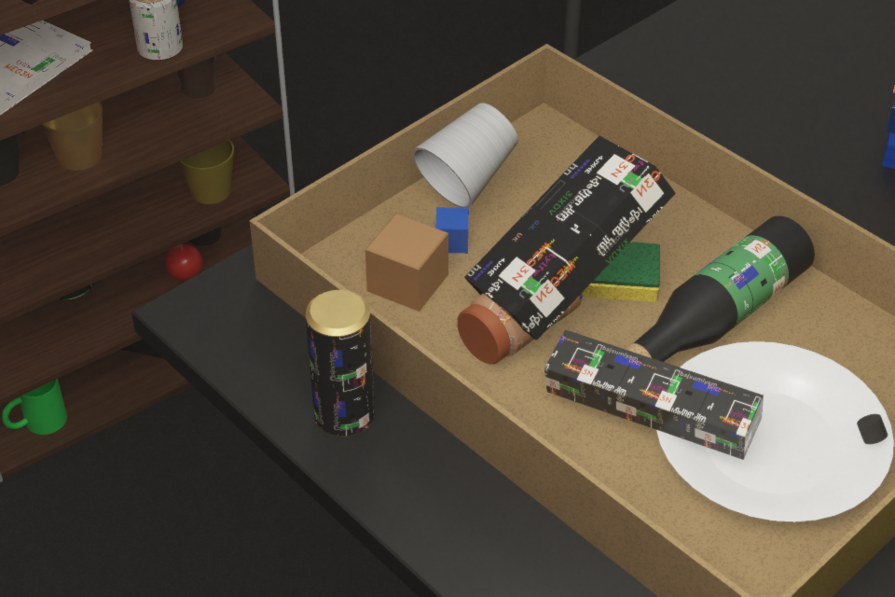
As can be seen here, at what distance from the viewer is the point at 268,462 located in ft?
8.115

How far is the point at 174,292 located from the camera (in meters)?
1.490

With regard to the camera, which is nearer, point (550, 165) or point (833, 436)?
point (833, 436)

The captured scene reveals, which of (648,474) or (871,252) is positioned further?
(871,252)

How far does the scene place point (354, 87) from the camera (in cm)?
316.3

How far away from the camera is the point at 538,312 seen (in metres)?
1.367

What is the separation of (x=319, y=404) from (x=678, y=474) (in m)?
0.311

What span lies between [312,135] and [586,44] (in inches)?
24.81

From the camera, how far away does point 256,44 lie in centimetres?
326.6

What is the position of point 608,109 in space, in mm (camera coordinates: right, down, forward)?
(166, -195, 1620)

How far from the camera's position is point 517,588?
1.252 metres

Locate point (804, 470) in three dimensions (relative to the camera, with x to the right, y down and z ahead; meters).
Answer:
(0.302, 0.146, 1.329)

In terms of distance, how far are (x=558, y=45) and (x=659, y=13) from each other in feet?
4.794

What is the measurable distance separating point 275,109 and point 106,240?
1.059 ft

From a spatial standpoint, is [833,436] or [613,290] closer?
[833,436]

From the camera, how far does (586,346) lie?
1.350 meters

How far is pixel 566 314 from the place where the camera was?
143.5cm

